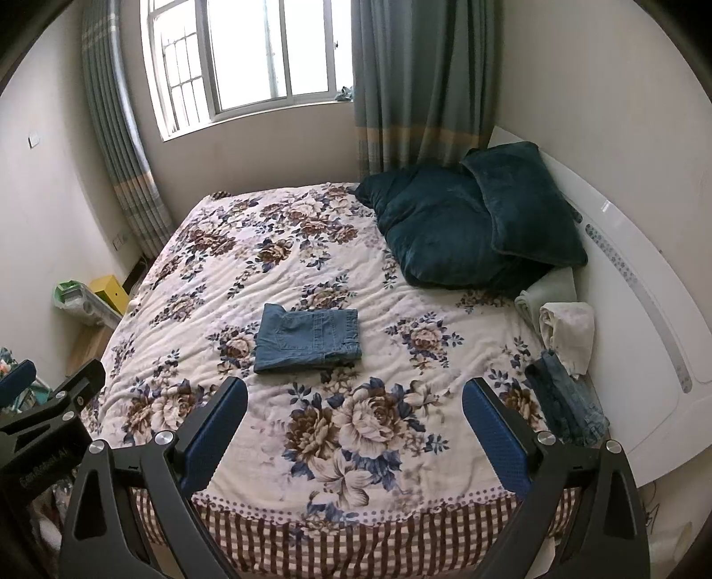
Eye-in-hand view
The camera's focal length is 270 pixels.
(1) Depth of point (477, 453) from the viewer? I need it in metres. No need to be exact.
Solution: approx. 0.61 metres
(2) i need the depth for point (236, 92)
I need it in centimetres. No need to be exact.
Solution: approx. 142 centimetres
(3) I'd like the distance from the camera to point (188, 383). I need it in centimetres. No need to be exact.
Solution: approx. 75 centimetres
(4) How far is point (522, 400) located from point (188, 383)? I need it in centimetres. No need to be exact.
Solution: approx. 107 centimetres
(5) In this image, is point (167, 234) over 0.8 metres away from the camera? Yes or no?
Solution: yes
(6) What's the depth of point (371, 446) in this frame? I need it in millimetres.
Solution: approx. 648 millimetres
